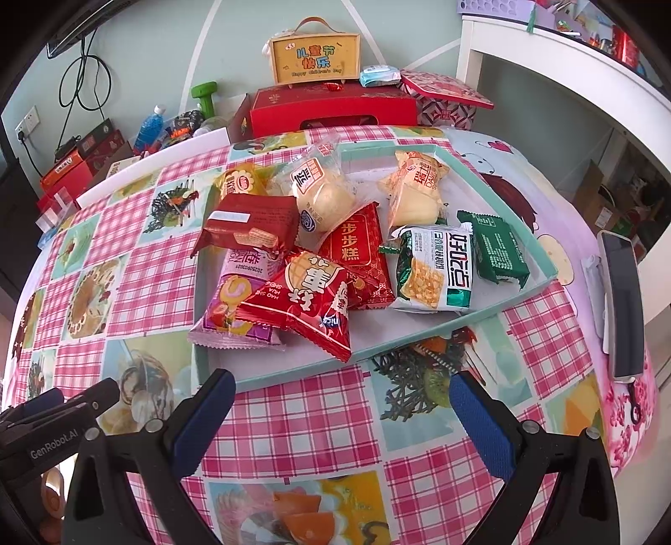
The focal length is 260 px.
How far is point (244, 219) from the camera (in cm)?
16.9
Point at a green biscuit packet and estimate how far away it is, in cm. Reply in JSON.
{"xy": [499, 260], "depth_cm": 17.7}
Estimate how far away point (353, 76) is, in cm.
45.4
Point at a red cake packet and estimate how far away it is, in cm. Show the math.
Location: (306, 299)
Edge pixels: (294, 331), (324, 257)
Size in pixels = √((324 − 294)² + (331 − 257)²) = 80 px
Actual size ≈ 4.7 cm
Depth = focal length × actual size / size in pixels = 260 × 4.7 / 80 = 15.3 cm
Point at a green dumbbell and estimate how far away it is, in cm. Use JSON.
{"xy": [204, 95], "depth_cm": 43.8}
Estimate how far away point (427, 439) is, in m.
0.144
